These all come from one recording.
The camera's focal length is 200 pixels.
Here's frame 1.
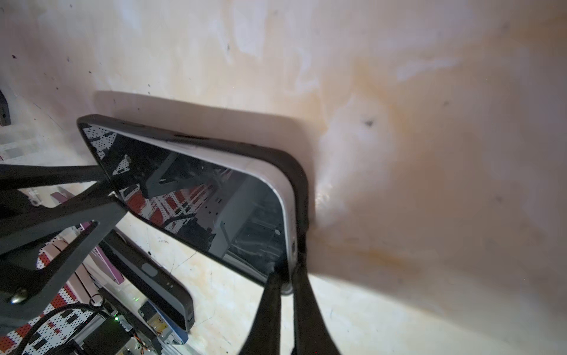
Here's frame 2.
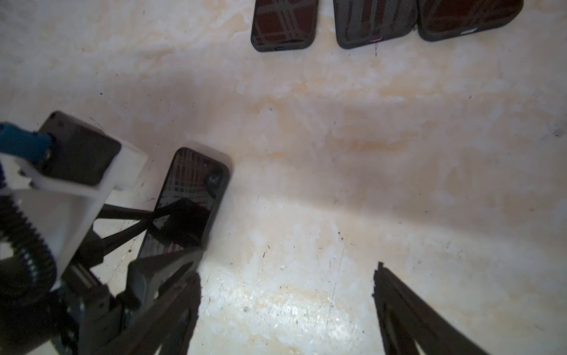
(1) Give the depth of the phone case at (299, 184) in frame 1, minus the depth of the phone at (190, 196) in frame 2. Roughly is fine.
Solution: -162 mm
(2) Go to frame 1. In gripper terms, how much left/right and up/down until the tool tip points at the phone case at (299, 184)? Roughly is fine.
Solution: 5 mm right and 56 mm up
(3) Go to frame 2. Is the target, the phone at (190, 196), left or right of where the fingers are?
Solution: left
